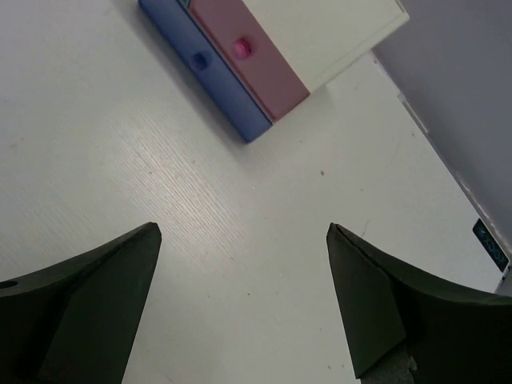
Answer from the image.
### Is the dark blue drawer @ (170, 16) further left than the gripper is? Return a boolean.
True

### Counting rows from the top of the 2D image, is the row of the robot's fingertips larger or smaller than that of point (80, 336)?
Smaller.

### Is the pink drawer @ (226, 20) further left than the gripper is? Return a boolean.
True

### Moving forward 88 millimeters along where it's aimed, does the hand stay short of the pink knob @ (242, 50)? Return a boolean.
True

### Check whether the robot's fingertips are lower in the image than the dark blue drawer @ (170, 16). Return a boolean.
True.

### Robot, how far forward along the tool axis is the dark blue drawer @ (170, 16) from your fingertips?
About 29.9 centimeters.

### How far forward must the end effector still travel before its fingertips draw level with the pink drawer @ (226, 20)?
About 23.1 centimeters.

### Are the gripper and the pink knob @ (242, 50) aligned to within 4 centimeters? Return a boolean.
True

